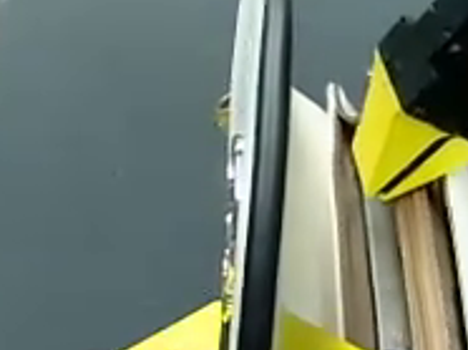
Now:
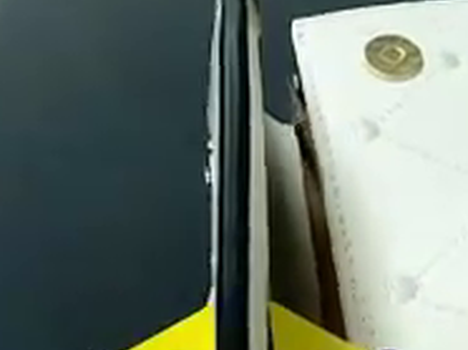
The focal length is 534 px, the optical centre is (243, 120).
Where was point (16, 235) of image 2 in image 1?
[27, 289]
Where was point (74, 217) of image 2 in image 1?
[85, 281]
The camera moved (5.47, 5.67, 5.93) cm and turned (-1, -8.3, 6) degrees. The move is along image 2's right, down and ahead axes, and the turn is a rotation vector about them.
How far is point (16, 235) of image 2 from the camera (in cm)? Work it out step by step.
In image 1: (27, 289)
Lens distortion: too large to triangulate
Depth by eye ≈ 31.6 cm
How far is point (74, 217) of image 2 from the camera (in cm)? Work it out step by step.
In image 1: (85, 281)
Lens distortion: too large to triangulate
Depth by eye ≈ 30.4 cm
